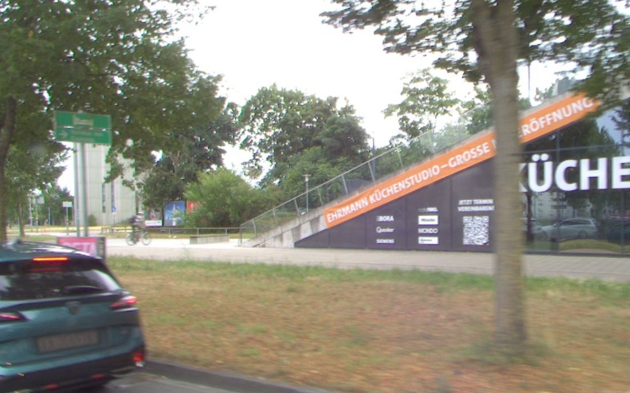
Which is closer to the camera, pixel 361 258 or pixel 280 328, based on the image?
pixel 280 328

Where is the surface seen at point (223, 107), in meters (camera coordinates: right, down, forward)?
(-2.04, -1.94, 13.26)

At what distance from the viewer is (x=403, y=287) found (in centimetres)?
1117

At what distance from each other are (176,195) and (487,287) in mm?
60459

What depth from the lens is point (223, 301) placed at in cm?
996

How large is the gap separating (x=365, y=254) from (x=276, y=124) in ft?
196

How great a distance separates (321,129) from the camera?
216ft

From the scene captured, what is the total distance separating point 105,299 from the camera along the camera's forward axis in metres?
4.94

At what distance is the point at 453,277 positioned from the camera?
12191 mm

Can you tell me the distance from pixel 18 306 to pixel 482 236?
55.7 ft

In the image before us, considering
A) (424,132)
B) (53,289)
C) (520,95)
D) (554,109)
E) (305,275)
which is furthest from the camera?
(424,132)

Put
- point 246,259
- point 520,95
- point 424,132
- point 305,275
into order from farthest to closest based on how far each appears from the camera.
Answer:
point 424,132, point 246,259, point 305,275, point 520,95

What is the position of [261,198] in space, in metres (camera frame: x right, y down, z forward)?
(-5.24, 0.27, 57.94)

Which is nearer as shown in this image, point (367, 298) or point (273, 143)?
point (367, 298)

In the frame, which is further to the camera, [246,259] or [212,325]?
[246,259]

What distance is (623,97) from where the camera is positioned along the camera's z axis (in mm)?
7568

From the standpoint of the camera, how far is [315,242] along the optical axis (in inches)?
977

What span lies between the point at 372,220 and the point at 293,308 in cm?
1384

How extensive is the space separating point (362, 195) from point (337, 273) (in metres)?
9.71

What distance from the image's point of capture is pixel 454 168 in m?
20.1

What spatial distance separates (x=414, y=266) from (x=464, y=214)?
4.76 metres

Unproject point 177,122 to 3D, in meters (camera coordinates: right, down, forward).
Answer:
(-2.82, -1.46, 12.19)

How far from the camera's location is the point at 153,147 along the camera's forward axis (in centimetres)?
1187
